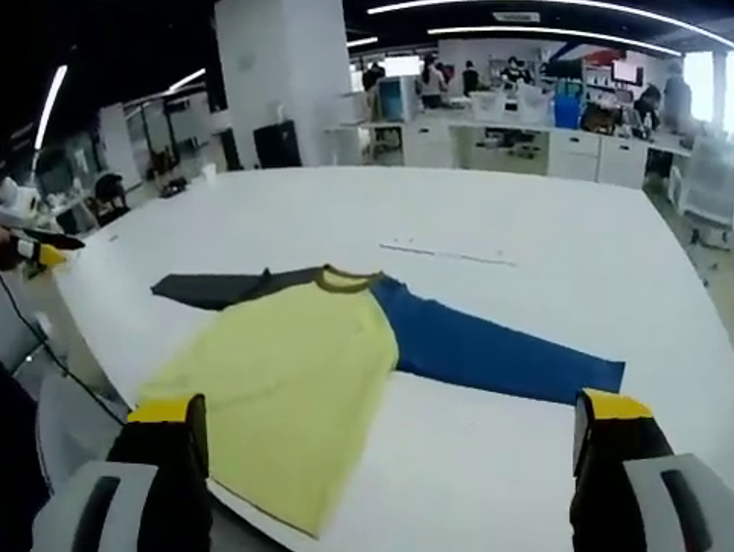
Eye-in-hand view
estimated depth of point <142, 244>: 97.7 cm
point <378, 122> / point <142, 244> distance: 211.9 cm
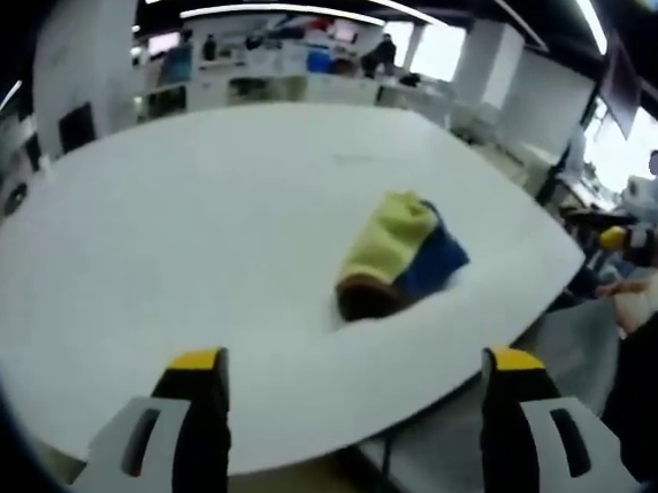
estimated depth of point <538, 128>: 288.5 cm
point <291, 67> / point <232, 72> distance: 58.4 cm
